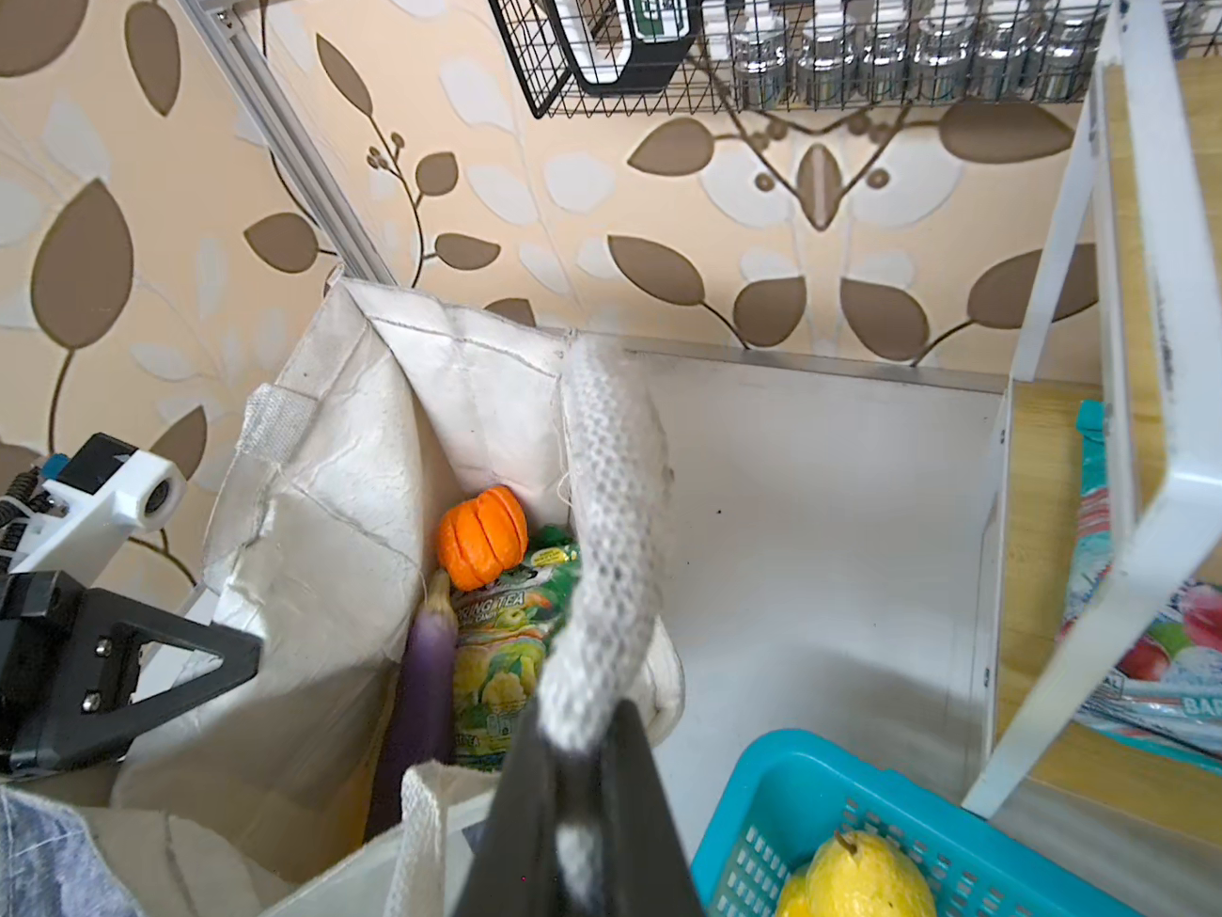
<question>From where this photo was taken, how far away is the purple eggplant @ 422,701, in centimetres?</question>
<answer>The distance between the lens and the purple eggplant @ 422,701 is 38.7 centimetres.</answer>
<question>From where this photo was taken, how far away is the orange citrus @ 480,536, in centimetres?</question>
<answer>The distance between the lens and the orange citrus @ 480,536 is 44.2 centimetres.</answer>
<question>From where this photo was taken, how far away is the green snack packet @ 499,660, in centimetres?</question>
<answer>The distance between the lens and the green snack packet @ 499,660 is 40.7 centimetres.</answer>
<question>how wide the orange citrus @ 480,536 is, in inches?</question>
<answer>The real width of the orange citrus @ 480,536 is roughly 2.6 inches.</answer>
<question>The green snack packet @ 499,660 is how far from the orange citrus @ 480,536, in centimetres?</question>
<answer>The orange citrus @ 480,536 and the green snack packet @ 499,660 are 7.7 centimetres apart.</answer>
